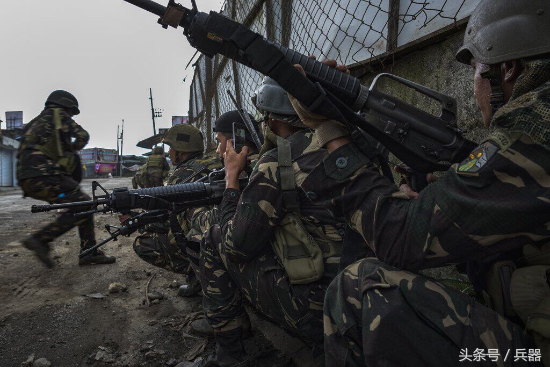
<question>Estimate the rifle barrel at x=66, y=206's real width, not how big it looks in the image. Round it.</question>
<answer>2 cm</answer>
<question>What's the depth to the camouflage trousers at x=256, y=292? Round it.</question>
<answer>96 cm</answer>
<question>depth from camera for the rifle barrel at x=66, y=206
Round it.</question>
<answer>115 cm</answer>
